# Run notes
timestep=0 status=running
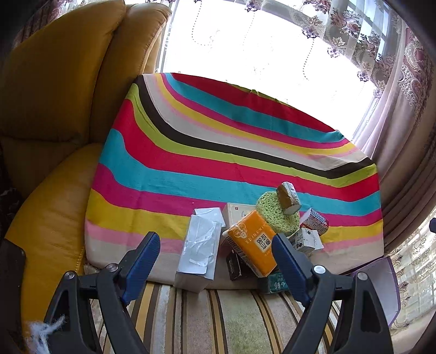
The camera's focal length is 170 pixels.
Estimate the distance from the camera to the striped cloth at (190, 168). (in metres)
0.355 meters
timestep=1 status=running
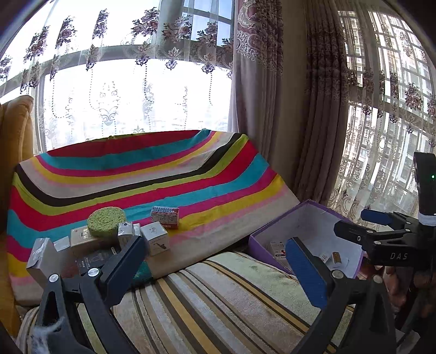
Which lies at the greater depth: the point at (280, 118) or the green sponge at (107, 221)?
the point at (280, 118)
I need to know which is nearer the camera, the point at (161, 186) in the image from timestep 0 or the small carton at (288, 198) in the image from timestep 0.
the small carton at (288, 198) in the image from timestep 0
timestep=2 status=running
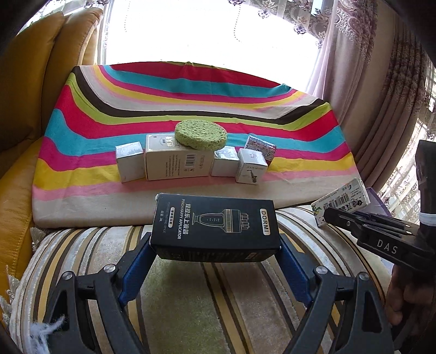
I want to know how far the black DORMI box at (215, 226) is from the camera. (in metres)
0.101 meters
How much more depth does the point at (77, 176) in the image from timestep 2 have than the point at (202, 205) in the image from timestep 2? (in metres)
0.096 meters
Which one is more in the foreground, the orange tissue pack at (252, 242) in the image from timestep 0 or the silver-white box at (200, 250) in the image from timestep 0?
the silver-white box
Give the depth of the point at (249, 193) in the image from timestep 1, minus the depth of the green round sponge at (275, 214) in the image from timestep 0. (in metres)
0.289 meters
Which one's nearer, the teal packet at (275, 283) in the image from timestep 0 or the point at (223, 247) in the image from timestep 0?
the teal packet at (275, 283) in the image from timestep 0
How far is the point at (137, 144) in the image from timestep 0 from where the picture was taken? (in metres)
0.307 meters
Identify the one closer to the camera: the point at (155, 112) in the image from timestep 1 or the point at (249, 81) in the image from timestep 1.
the point at (249, 81) in the image from timestep 1
